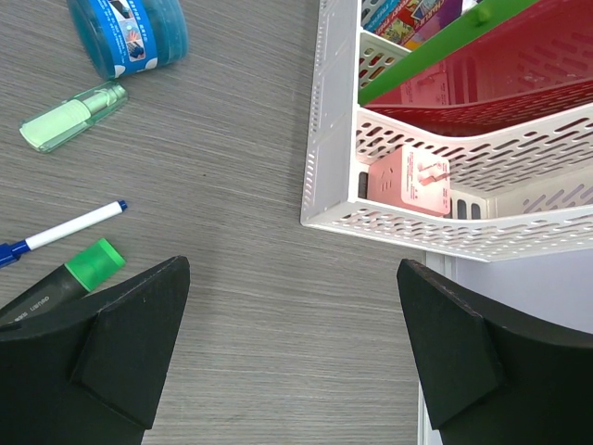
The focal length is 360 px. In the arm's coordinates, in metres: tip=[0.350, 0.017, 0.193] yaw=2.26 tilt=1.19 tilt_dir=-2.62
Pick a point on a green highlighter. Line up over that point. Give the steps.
Green highlighter: pixel (50, 129)
Where the gripper would land: (214, 297)
Gap right in the image: about -0.136 m
Gap up in the image: about 0.118 m
Image right, in the arm's axes = (cos(yaw), sin(yaw)) = (cos(2.26), sin(2.26)) = (-0.636, 0.772)
Image up, in the arm's axes = (-sin(yaw), cos(yaw)) = (-0.772, -0.636)
Move = gap right * image right + gap up * image up = -0.136 * (-0.636, 0.772) + 0.118 * (-0.772, -0.636) = (-0.005, -0.180) m
New position = tip + move = (0.350, 0.017) + (-0.005, -0.180) = (0.345, -0.163) m
Length of the move = sqrt((-0.005)^2 + (-0.180)^2) = 0.180 m
Lined up already (within 0.02 m)? 0.180 >= 0.02, so no
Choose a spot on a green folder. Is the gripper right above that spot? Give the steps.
Green folder: pixel (491, 13)
Where the gripper would land: (214, 297)
Gap right in the image: about 0.108 m
Gap up in the image: about 0.147 m
Image right, in the arm's axes = (cos(yaw), sin(yaw)) = (cos(2.26), sin(2.26)) = (-0.636, 0.772)
Image up, in the arm's axes = (-sin(yaw), cos(yaw)) = (-0.772, -0.636)
Move = gap right * image right + gap up * image up = 0.108 * (-0.636, 0.772) + 0.147 * (-0.772, -0.636) = (-0.182, -0.010) m
New position = tip + move = (0.350, 0.017) + (-0.182, -0.010) = (0.168, 0.007) m
Length of the move = sqrt((-0.182)^2 + (-0.010)^2) = 0.182 m
Lined up (within 0.02 m)? 0.182 >= 0.02, so no
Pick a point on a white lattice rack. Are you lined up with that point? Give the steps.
White lattice rack: pixel (522, 178)
Where the gripper would land: (214, 297)
Gap right in the image: about 0.308 m
Gap up in the image: about 0.133 m
Image right, in the arm's axes = (cos(yaw), sin(yaw)) = (cos(2.26), sin(2.26)) = (-0.636, 0.772)
Image up, in the arm's axes = (-sin(yaw), cos(yaw)) = (-0.772, -0.636)
Move = gap right * image right + gap up * image up = 0.308 * (-0.636, 0.772) + 0.133 * (-0.772, -0.636) = (-0.299, 0.153) m
New position = tip + move = (0.350, 0.017) + (-0.299, 0.153) = (0.051, 0.170) m
Length of the move = sqrt((-0.299)^2 + 0.153^2) = 0.336 m
Lined up (within 0.02 m)? 0.336 >= 0.02, so no
